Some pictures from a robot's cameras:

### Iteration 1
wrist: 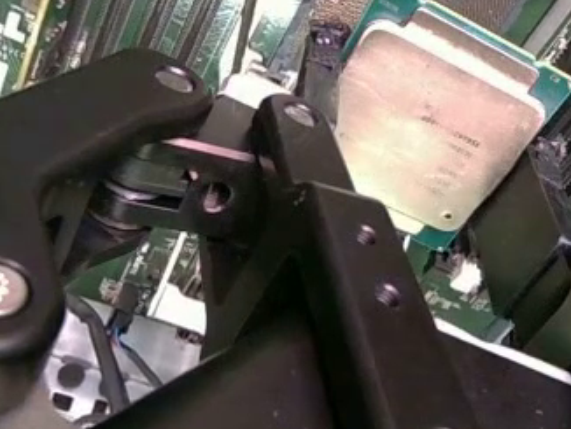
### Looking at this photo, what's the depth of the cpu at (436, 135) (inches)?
Approx. 5.8 inches

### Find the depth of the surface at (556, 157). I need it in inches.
Approx. 5.8 inches

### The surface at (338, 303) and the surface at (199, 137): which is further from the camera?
The surface at (199, 137)

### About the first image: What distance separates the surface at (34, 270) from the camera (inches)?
Approx. 2.8 inches

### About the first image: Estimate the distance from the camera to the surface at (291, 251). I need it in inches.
Approx. 3.6 inches


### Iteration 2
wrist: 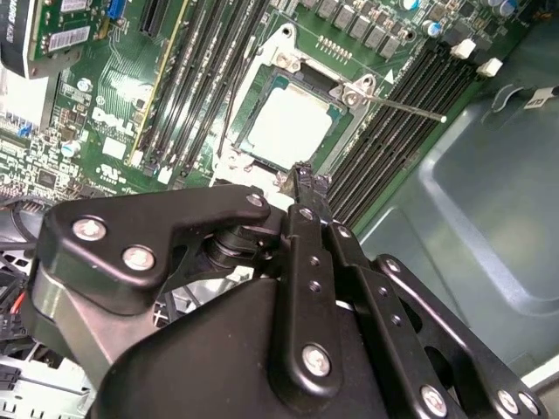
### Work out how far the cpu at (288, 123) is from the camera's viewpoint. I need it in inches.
Approx. 8.4 inches


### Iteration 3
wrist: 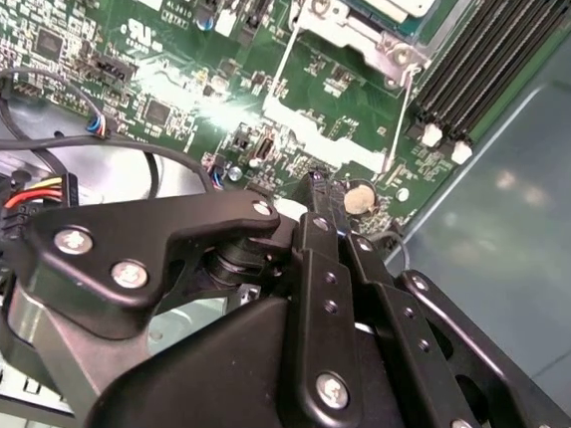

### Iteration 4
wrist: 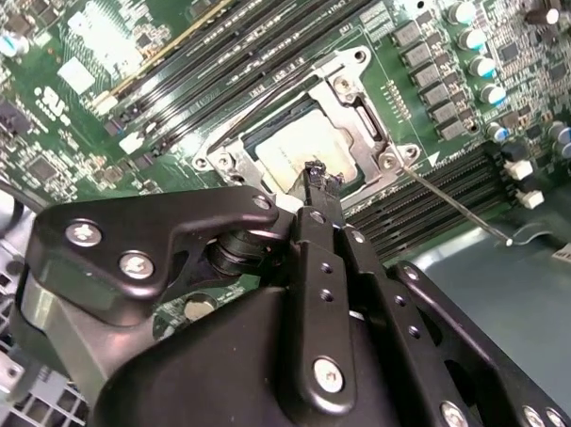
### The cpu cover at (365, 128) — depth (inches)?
Approx. 7.1 inches

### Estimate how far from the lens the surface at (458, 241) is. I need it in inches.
Approx. 8.6 inches

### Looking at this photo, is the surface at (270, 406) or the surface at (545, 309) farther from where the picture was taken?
The surface at (545, 309)


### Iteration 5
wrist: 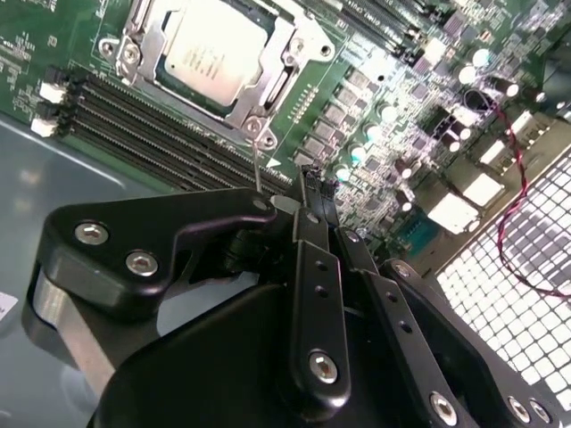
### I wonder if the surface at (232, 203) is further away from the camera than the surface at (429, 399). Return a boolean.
True

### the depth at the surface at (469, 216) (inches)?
Approx. 7.4 inches

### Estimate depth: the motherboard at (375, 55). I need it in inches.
Approx. 7.0 inches

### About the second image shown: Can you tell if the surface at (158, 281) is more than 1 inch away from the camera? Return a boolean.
True

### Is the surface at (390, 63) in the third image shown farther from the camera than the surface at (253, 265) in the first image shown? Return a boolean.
True

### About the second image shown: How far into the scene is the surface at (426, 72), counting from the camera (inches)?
Approx. 7.9 inches

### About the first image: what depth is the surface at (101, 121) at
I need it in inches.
Approx. 3.7 inches

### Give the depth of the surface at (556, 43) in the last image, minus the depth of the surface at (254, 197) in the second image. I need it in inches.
2.1 inches

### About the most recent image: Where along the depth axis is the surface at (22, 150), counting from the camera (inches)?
Approx. 7.5 inches

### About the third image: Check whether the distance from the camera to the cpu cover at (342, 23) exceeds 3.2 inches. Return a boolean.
True

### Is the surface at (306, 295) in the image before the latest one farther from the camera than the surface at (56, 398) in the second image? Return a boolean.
False

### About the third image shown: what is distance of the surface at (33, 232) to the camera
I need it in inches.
Approx. 2.7 inches

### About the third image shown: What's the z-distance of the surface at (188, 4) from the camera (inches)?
Approx. 7.2 inches

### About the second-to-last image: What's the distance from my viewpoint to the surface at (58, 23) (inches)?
Approx. 6.4 inches

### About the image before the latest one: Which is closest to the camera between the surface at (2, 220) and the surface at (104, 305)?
The surface at (104, 305)

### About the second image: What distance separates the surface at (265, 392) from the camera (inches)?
Approx. 2.4 inches

